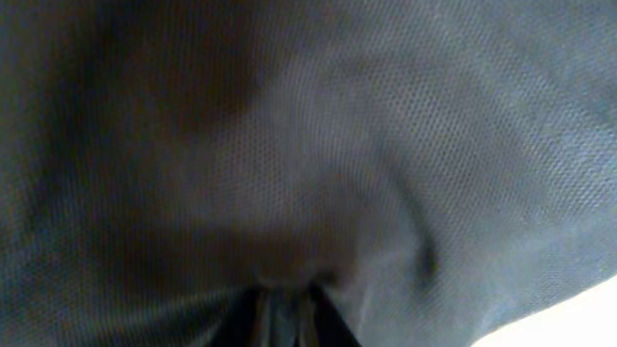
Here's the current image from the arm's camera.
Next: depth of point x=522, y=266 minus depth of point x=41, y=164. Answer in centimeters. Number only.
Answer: 2.1
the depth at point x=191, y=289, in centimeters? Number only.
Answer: 9.1
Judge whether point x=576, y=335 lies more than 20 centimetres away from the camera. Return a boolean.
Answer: False
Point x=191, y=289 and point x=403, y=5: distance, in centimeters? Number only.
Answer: 7.4
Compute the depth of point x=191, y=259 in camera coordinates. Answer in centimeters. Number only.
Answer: 8.9
